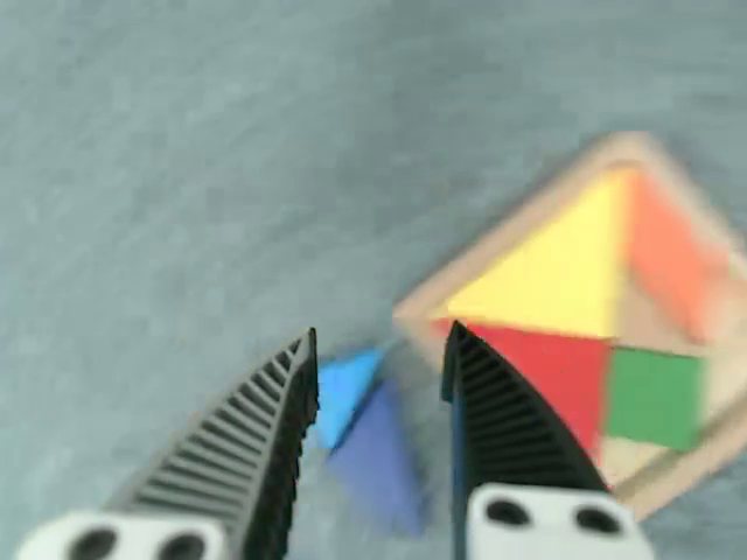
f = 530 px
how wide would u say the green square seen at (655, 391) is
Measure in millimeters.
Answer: 34 mm
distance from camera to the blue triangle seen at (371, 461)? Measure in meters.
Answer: 0.206 m
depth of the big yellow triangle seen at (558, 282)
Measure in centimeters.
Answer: 20.1 cm
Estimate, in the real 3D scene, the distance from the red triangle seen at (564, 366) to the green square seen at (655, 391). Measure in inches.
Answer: 1.4 in
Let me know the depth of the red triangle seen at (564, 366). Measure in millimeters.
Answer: 200 mm
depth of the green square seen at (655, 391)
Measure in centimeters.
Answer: 19.9 cm
